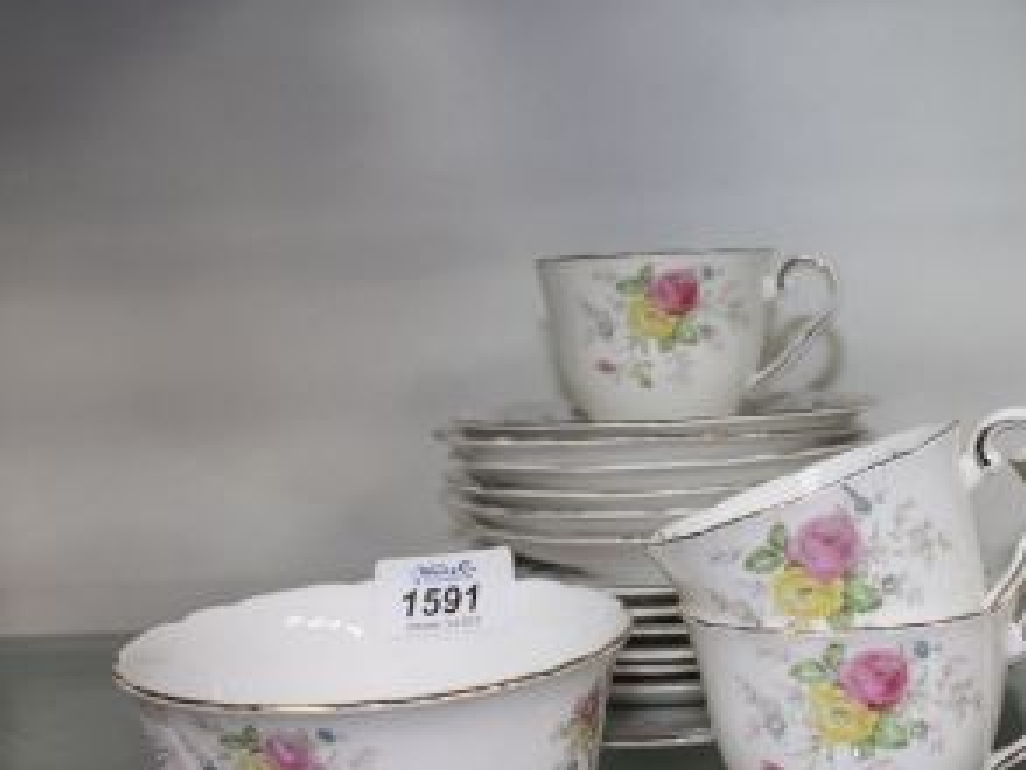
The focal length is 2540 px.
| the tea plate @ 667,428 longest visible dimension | 5 in |
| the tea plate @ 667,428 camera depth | 30 in |
